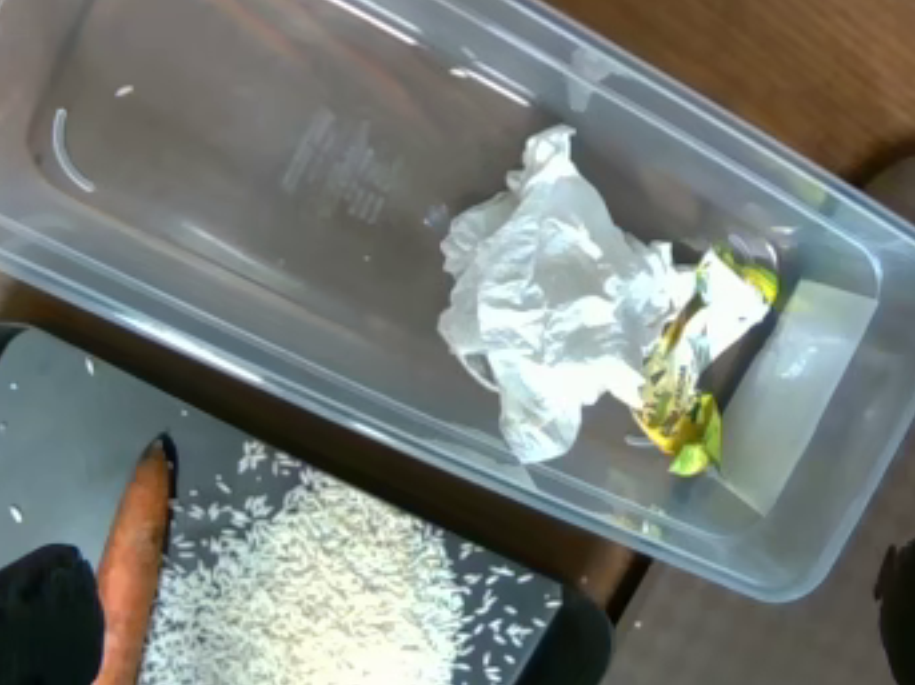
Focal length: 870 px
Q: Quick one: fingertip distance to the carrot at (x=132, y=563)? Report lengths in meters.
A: 0.272 meters
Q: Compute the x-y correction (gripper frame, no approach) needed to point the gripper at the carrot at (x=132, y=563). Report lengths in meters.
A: 0.131 meters left, then 0.165 meters down
